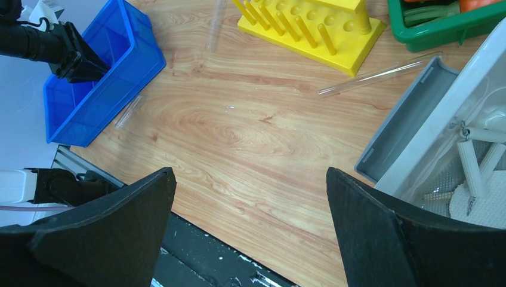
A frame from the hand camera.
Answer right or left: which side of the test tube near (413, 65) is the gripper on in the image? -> left
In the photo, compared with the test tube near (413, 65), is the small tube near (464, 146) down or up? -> down
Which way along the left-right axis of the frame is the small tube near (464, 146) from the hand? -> right
